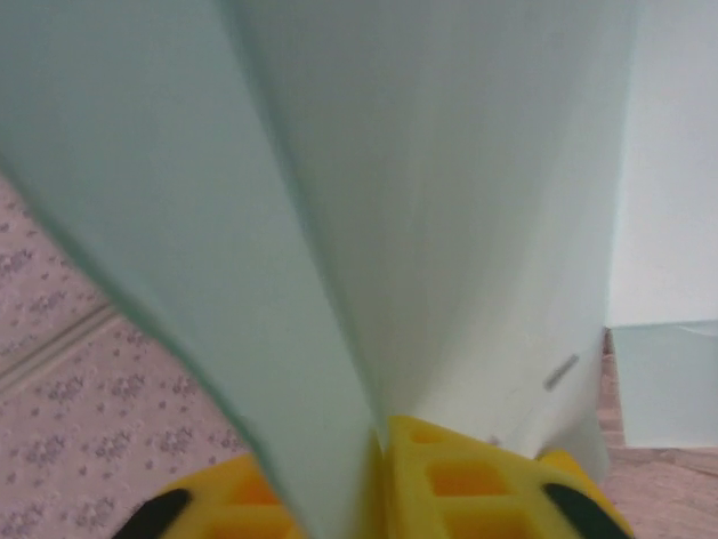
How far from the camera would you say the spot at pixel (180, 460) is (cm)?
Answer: 65.2 centimetres
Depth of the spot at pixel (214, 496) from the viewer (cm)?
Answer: 6.2 centimetres
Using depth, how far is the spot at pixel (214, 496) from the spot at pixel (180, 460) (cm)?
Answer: 68.5 centimetres
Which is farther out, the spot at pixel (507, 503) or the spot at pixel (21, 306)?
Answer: The spot at pixel (21, 306)
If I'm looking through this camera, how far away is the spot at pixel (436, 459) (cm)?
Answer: 7.2 centimetres
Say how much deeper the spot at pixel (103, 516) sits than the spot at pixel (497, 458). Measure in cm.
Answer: 53.2 centimetres
